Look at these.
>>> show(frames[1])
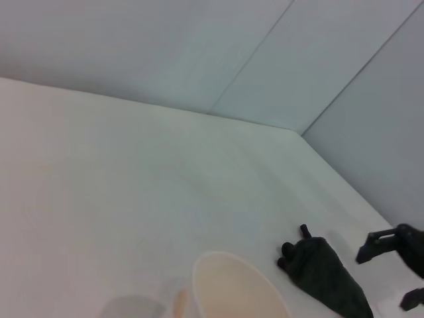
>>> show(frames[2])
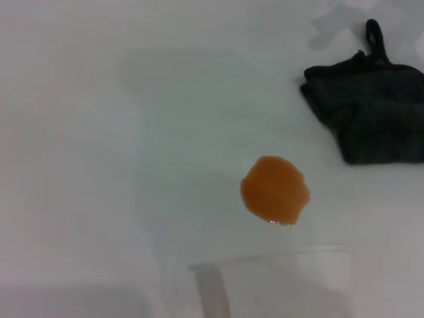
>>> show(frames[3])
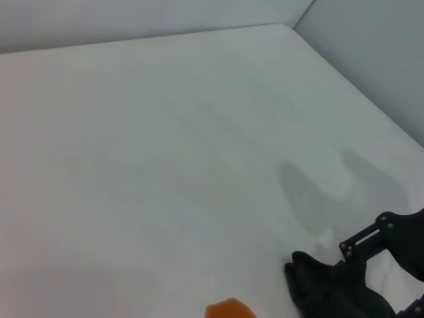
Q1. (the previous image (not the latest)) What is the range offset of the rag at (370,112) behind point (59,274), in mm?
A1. 62

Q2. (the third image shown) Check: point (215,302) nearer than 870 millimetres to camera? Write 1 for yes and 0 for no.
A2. 1

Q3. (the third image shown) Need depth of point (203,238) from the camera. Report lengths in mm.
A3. 457

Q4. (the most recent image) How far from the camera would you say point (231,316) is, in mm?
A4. 415

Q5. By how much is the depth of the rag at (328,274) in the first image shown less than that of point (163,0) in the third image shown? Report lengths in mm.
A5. 170

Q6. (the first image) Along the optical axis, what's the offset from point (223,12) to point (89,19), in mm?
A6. -102

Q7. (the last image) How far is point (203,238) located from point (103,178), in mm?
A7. 92

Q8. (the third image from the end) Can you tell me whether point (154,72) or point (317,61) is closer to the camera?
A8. point (154,72)

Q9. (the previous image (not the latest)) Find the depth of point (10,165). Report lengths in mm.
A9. 260

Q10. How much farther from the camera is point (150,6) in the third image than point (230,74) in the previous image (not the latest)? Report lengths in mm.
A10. 271

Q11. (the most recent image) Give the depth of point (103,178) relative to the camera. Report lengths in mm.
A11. 443

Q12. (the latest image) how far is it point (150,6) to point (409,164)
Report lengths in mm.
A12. 431

